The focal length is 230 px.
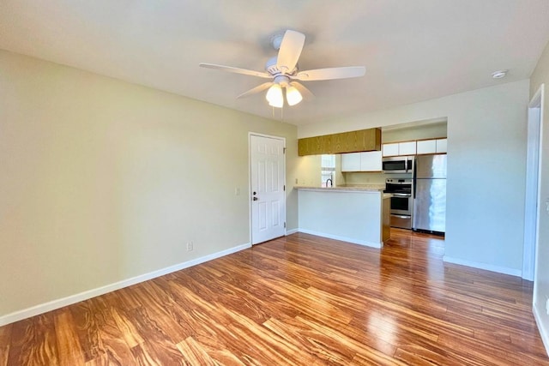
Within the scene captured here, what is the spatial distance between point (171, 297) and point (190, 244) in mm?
913

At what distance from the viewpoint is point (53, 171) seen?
7.45ft

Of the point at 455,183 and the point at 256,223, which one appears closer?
the point at 455,183

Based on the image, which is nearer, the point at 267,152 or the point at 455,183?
the point at 455,183

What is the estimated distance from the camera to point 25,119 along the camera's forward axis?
2.12m

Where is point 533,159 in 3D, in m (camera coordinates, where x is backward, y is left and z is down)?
(-2.72, -3.01, -0.27)

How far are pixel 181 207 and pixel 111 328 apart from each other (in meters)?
1.55

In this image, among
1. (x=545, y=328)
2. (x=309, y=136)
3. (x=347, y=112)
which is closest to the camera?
(x=545, y=328)

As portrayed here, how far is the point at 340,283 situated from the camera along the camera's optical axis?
2.79m

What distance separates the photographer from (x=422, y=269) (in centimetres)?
314

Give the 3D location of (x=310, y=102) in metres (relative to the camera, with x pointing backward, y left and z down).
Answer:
(-3.50, -0.55, -1.21)

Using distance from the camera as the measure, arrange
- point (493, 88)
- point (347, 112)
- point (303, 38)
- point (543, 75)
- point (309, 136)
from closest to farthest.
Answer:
point (303, 38) < point (543, 75) < point (493, 88) < point (347, 112) < point (309, 136)

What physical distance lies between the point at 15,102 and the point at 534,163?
5.37 m

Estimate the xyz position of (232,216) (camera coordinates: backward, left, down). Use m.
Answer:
(-3.90, 0.71, 0.56)

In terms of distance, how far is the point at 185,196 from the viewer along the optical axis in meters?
3.29

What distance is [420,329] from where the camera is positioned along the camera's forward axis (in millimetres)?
1944

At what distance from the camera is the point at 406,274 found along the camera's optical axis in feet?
9.80

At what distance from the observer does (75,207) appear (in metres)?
2.40

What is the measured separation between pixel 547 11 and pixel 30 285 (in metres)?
4.65

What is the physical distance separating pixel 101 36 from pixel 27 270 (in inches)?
86.3

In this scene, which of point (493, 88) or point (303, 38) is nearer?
point (303, 38)

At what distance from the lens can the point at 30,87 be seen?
7.04 ft

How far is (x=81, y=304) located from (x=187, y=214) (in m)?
1.43
